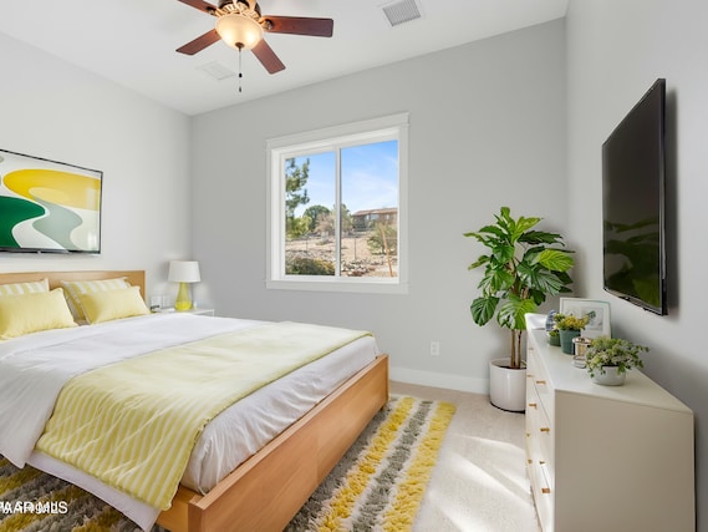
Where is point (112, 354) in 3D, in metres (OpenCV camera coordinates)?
(-1.31, 0.48, 1.98)

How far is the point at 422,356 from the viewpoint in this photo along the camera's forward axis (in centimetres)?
343

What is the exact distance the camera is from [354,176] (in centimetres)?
390

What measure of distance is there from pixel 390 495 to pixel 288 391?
719 mm

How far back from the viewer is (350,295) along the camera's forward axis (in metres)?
3.74

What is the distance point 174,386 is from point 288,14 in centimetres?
267

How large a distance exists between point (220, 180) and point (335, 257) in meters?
1.76

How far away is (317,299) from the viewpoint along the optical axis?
12.8 feet

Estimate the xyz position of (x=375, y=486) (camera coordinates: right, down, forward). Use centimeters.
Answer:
(10, 109, 184)

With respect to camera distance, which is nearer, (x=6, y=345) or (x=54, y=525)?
(x=54, y=525)

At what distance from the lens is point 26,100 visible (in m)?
3.02

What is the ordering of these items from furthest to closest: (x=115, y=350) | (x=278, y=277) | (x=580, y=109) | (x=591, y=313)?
(x=278, y=277) > (x=580, y=109) > (x=115, y=350) > (x=591, y=313)

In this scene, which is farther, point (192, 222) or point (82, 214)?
point (192, 222)

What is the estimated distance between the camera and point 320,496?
5.76ft

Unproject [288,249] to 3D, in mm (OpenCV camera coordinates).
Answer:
(-764, -185, 4254)

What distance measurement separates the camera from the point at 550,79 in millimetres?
2973

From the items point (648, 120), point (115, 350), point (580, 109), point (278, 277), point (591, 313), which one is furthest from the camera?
point (278, 277)

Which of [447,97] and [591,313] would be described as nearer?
[591,313]

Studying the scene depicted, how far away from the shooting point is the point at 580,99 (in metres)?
2.48

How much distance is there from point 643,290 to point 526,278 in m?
1.37

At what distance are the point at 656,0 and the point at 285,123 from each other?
3.33 metres

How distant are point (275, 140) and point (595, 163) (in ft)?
10.0

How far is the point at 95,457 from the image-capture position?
135 centimetres
